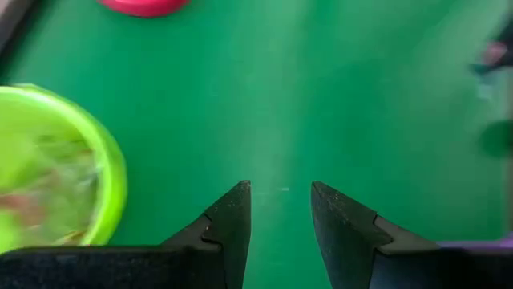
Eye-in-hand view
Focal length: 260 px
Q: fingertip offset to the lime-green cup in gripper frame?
left by 193 millimetres; up by 11 millimetres; forward by 110 millimetres
